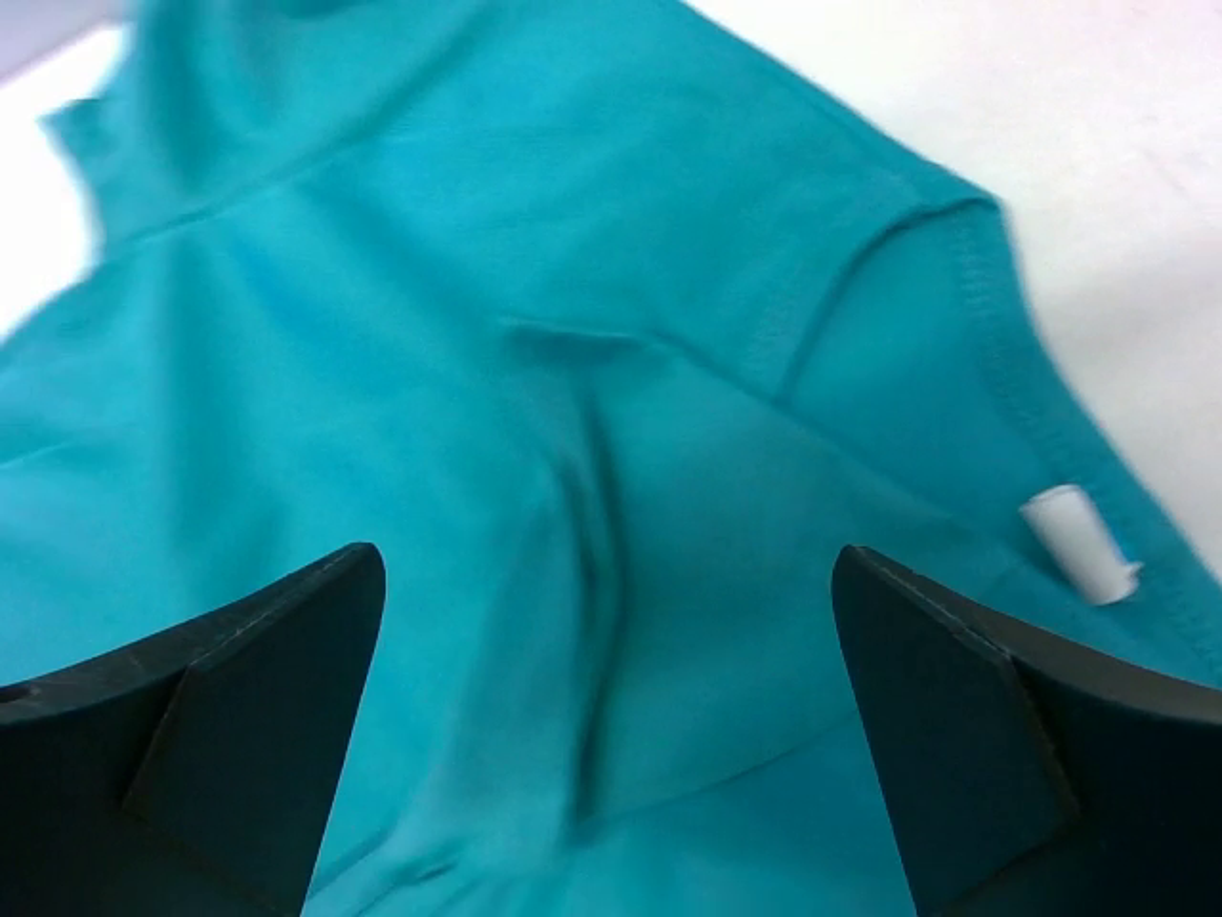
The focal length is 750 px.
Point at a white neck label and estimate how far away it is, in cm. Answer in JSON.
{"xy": [1074, 543], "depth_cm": 17.0}
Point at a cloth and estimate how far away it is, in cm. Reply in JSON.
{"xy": [573, 383], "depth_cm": 20.1}
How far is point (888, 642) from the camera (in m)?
0.117
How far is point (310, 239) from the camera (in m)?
0.222
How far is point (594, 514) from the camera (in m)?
0.197
